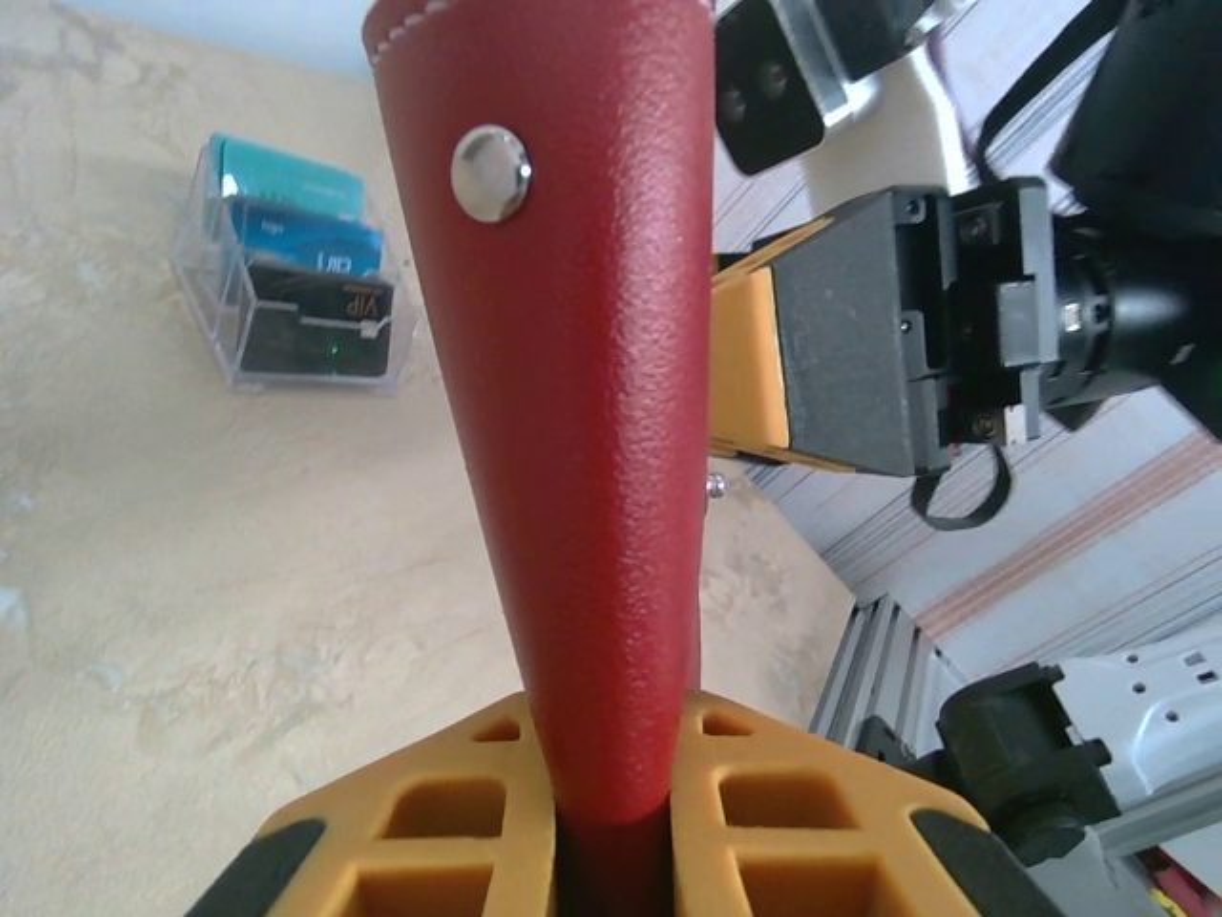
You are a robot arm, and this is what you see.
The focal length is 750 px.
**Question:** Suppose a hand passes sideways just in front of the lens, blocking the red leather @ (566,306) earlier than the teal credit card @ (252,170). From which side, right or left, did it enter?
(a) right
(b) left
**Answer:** a

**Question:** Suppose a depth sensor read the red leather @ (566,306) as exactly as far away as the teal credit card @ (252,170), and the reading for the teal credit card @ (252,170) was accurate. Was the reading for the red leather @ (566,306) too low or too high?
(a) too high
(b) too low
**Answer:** a

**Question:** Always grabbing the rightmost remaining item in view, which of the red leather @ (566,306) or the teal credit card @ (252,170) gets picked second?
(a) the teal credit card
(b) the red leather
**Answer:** a

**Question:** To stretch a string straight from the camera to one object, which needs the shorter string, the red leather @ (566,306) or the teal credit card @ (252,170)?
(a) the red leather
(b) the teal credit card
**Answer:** a

